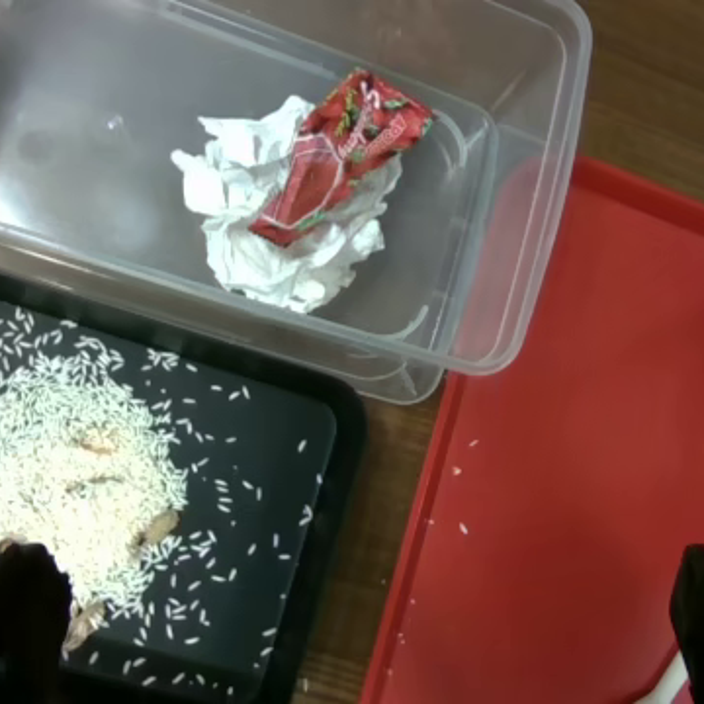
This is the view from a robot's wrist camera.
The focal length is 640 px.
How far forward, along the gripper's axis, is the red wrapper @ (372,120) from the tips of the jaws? ~30.5 centimetres.
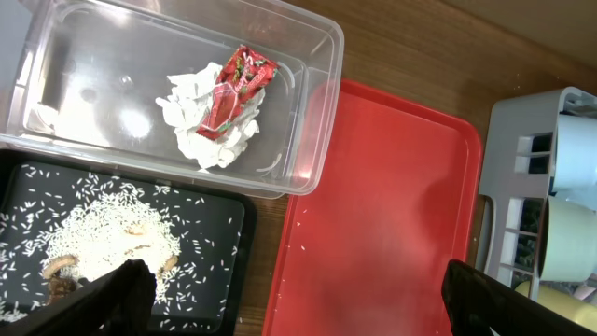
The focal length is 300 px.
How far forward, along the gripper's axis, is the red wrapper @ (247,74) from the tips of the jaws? ~30.6 centimetres.
